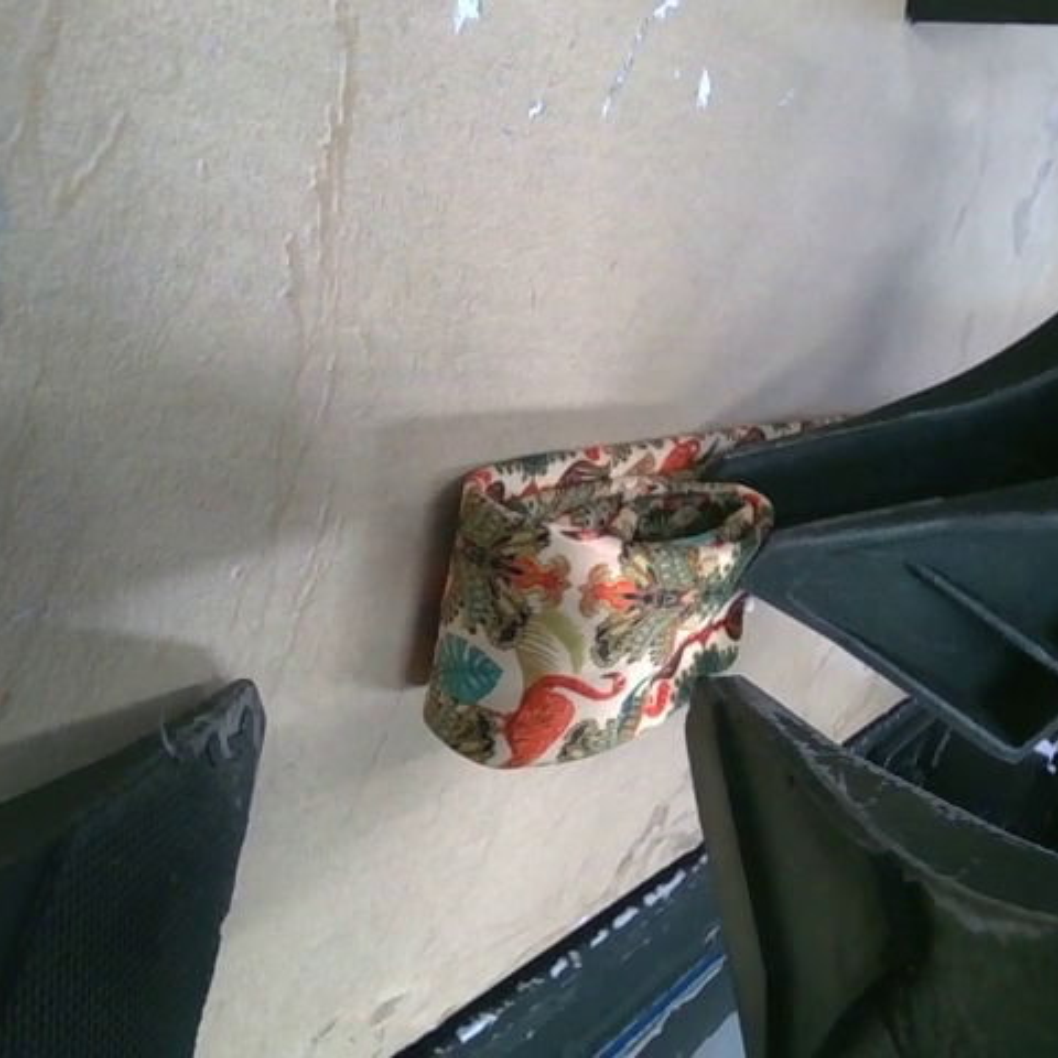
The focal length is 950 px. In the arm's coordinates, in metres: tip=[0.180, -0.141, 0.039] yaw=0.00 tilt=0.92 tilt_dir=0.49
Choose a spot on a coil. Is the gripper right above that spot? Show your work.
Coil: pixel (587, 631)
Where the gripper would land: (349, 623)
Gap right in the image ≈ 0.023 m
Gap up in the image ≈ 0.002 m
Image right, in the arm's axes = (cos(yaw), sin(yaw)) = (cos(0.00), sin(0.00)) = (1.000, 0.000)
Image up, in the arm's axes = (-sin(yaw), cos(yaw)) = (0.000, 1.000)
Move = gap right * image right + gap up * image up = 0.023 * (1.000, 0.000) + 0.002 * (0.000, 1.000) = (0.023, 0.002) m
New position = tip + move = (0.180, -0.141) + (0.023, 0.002) = (0.203, -0.139) m
Length of the move = sqrt(0.023^2 + 0.002^2) = 0.023 m
Lined up (within 0.02 m)? 0.023 >= 0.02, so no
